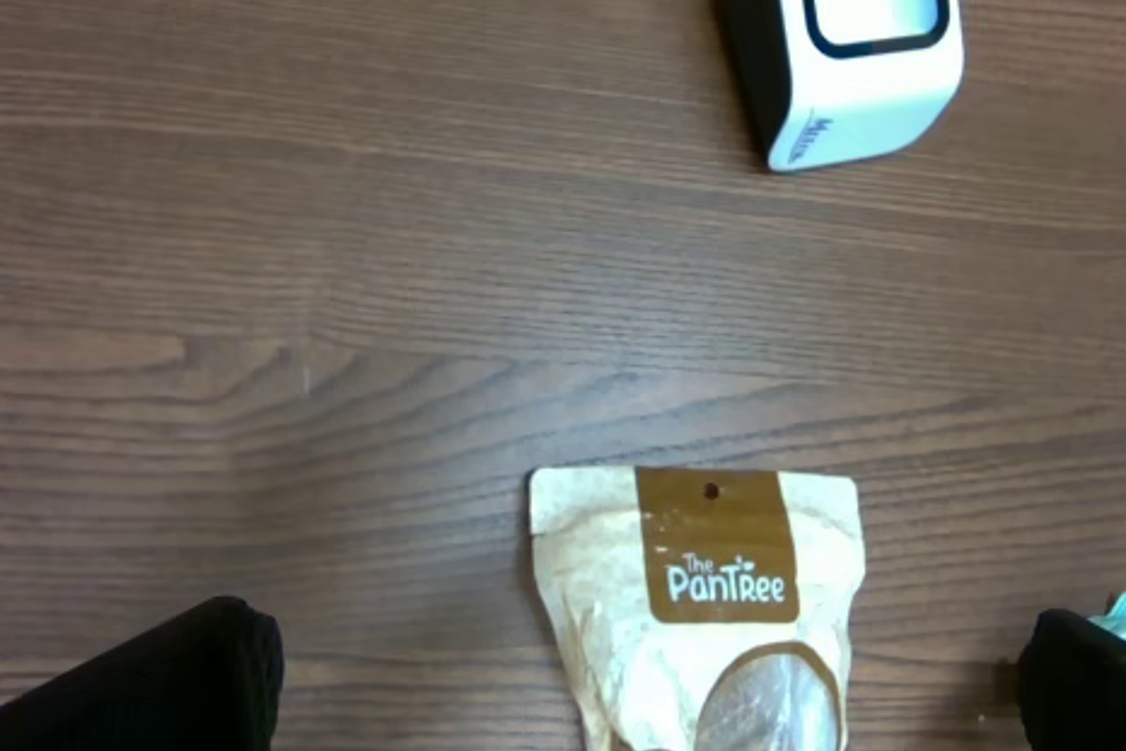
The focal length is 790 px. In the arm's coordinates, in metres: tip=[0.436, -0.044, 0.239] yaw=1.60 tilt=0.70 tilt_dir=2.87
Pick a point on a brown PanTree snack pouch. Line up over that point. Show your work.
Brown PanTree snack pouch: at (697, 561)
Spot straight below the gripper: (497, 563)
Gap right in the image ≈ 0.076 m
Gap up in the image ≈ 0.003 m
Image right, in the arm's axes = (cos(yaw), sin(yaw)) = (cos(1.60), sin(1.60)) = (-0.029, 1.000)
Image up, in the arm's axes = (-sin(yaw), cos(yaw)) = (-1.000, -0.029)
Move = gap right × image right + gap up × image up = 0.076 × (-0.029, 1.000) + 0.003 × (-1.000, -0.029) = (-0.005, 0.076) m
Goal = tip + move = (0.436, -0.044) + (-0.005, 0.076) = (0.431, 0.032) m
Length of the move = √((-0.005)² + 0.076²) = 0.076 m
Lined up before the move (within 0.02 m)? 0.076 ≥ 0.02, so no
